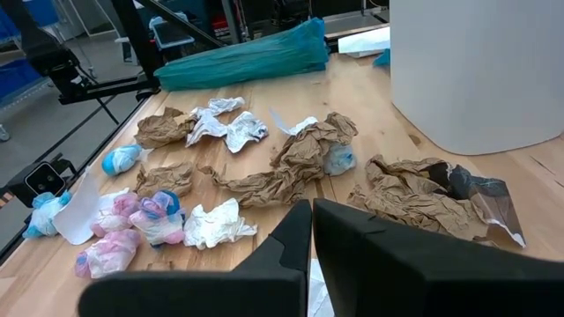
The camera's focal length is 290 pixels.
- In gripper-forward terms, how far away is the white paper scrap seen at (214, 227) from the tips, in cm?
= 14.7
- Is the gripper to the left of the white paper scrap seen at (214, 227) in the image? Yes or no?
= No
